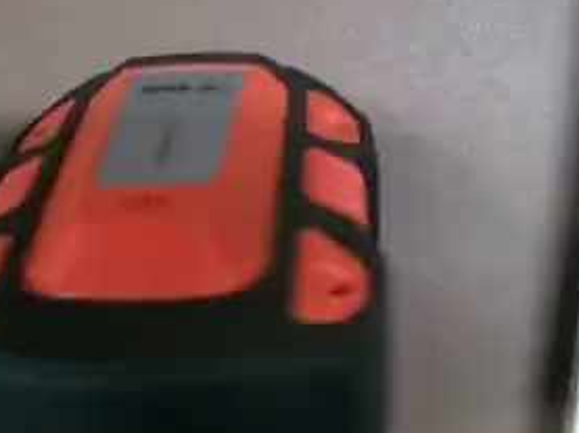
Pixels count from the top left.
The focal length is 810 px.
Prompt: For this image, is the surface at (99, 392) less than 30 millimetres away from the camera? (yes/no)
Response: no

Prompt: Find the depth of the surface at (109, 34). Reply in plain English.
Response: Close to 181 millimetres.

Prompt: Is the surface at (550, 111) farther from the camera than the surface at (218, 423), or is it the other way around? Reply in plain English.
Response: The surface at (550, 111) is deeper.

